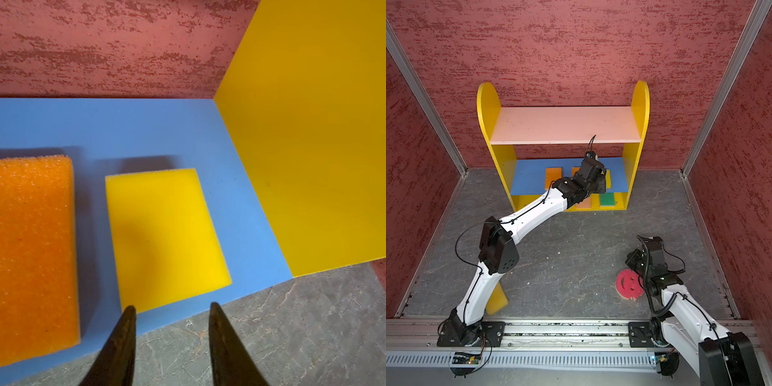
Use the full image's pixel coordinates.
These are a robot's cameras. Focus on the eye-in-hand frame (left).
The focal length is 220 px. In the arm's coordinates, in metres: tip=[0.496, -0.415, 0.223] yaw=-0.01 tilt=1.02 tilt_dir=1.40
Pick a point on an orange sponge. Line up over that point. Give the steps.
Orange sponge: pixel (0, 261)
Going straight down, the gripper lands at: (148, 321)
Gap right in the picture ≈ -0.088 m
Gap up in the picture ≈ 0.027 m
Picture right, in the arm's axes = (cos(yaw), sin(yaw)) = (cos(-0.01), sin(-0.01)) = (1.000, -0.010)
Picture up, in the arm's axes = (-sin(yaw), cos(yaw)) = (0.010, 1.000)
Move = gap right * picture right + gap up * picture up = -0.088 * (1.000, -0.010) + 0.027 * (0.010, 1.000) = (-0.088, 0.028) m
Goal = tip + move = (0.496, -0.415) + (-0.088, 0.028) = (0.408, -0.387) m
Length of the move = sqrt((-0.088)^2 + 0.028^2) = 0.092 m
Already lined up (within 0.02 m)? 0.092 >= 0.02, so no
